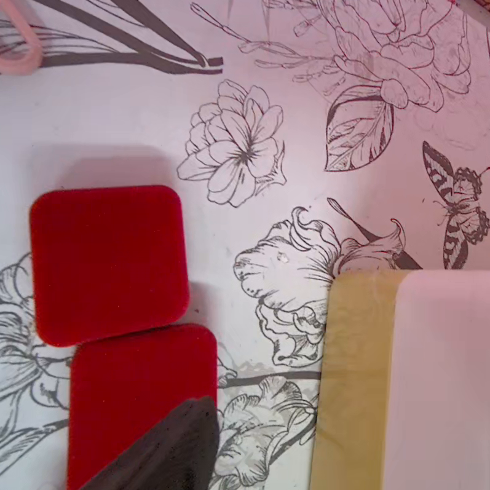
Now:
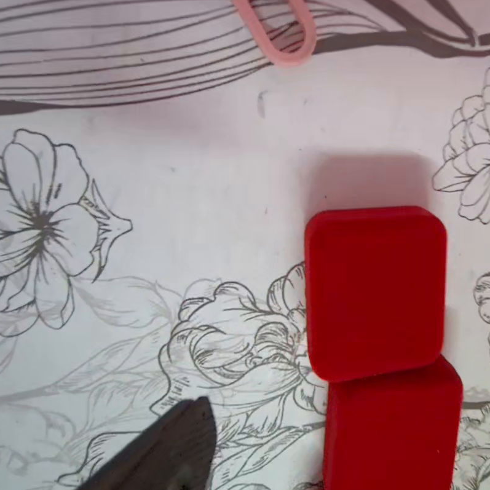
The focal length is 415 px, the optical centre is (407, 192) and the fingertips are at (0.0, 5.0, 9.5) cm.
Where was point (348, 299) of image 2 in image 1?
[78, 263]
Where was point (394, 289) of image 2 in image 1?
[128, 250]
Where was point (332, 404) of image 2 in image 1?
[71, 380]
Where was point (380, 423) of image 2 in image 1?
[124, 386]
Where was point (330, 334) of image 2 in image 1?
[60, 299]
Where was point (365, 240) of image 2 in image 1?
[92, 206]
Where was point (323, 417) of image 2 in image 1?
[68, 409]
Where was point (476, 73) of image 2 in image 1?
[209, 86]
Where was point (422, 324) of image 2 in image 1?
[167, 282]
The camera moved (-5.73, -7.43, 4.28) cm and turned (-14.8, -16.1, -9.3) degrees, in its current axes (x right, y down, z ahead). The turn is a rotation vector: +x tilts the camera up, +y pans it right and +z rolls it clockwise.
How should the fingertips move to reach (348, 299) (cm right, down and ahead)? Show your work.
In image 1: (78, 263)
Lens distortion: small
With the camera's turn undone = (78, 263) rotated by (14.8, 16.1, 9.3) degrees = (238, 115)
Shift in y = 115 − 299 = -184 px
Pixels from centre = 115 − 192 = -77 px
Depth = (focal length × move down − pixels from centre × move ahead) / shift = (415 × (-7.43) − (-77) × 4.28) / (-184) = (-3083.45 − (-329.56)) / (-184) = -2753.89 / (-184) = 15.0 cm
Right of the camera ≈ -2.1 cm
Down from the camera ≈ 3.6 cm
Offset = (right, down, depth) − fingertips = (-2.1, 3.6, 15.0) − (0.0, 5.0, 9.5) = (-2.1, -1.4, 5.5) cm
Between the fingers? no
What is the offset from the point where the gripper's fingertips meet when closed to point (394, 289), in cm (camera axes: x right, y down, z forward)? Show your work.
In image 1: (128, 250)
Lens distortion: small
With the camera's turn undone = (128, 250) rotated by (14.8, 16.1, 9.3) degrees = (275, 110)
Shift in y = 110 − 289 = -179 px
Pixels from centre = 110 − 192 = -82 px
Depth = (focal length × move down − pixels from centre × move ahead) / shift = (415 × (-7.43) − (-82) × 4.28) / (-179) = (-3083.45 − (-350.96)) / (-179) = -2732.49 / (-179) = 15.3 cm
Right of the camera ≈ -0.5 cm
Down from the camera ≈ 3.4 cm
Offset = (right, down, depth) − fingertips = (-0.5, 3.4, 15.3) − (0.0, 5.0, 9.5) = (-0.5, -1.6, 5.8) cm
Between the fingers? no
